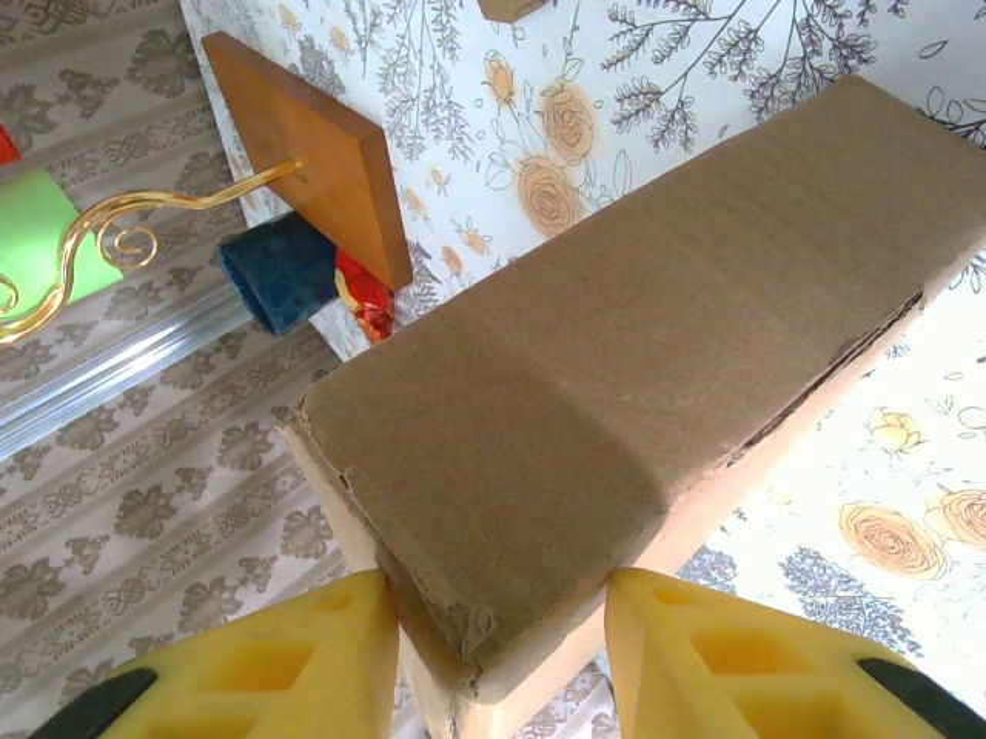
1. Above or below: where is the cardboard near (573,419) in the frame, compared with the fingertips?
Above
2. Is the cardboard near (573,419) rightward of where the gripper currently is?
Yes
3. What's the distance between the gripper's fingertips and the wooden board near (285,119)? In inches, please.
15.7 inches
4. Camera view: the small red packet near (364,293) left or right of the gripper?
Left
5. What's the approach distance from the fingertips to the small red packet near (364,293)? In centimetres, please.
36.9 centimetres
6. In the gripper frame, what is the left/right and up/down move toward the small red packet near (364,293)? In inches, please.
3.9 inches left, 2.7 inches down
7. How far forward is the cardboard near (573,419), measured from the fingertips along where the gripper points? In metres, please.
0.017 metres
